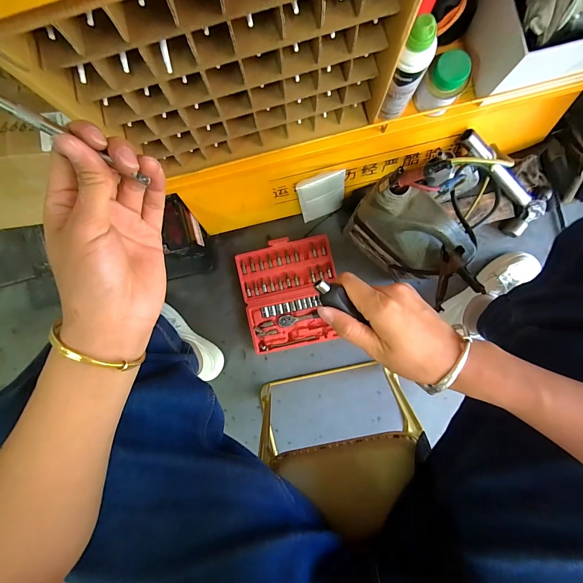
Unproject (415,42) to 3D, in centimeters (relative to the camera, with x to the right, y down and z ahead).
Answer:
(14.4, -28.9, 34.7)

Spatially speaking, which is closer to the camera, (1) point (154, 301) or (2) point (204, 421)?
(1) point (154, 301)

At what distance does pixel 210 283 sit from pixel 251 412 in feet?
1.151

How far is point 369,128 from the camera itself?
0.492 metres

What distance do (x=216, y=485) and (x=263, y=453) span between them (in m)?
0.190

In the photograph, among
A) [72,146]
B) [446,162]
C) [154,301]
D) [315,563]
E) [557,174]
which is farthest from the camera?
[557,174]

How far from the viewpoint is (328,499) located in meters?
0.425

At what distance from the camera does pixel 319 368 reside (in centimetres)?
76.8

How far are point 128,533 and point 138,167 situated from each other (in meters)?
0.304

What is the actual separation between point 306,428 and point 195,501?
51.2 centimetres

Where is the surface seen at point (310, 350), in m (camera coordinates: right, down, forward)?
(0.048, 0.152, 0.762)

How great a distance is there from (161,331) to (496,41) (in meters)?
0.689

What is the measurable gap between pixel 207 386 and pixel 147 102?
1.172 feet

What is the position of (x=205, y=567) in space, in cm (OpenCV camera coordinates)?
(-8.3, 26.5, 28.6)

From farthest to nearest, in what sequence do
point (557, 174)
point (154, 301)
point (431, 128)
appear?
point (557, 174), point (431, 128), point (154, 301)

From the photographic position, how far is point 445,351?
235 mm

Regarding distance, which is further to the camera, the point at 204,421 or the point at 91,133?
the point at 204,421

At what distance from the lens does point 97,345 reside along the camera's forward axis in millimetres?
185

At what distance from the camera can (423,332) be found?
233 millimetres

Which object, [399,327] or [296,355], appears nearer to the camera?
[399,327]

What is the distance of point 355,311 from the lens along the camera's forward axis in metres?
0.244

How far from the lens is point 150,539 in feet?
0.878

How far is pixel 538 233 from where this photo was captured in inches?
29.08
